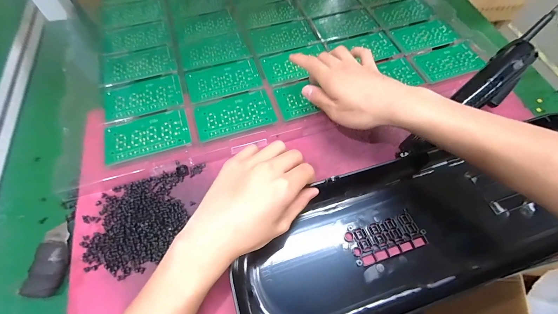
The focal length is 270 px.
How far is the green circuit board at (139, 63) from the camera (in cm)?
41.2
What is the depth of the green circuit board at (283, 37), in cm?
45.5
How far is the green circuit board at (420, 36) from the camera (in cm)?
46.3
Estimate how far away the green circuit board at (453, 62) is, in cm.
42.9
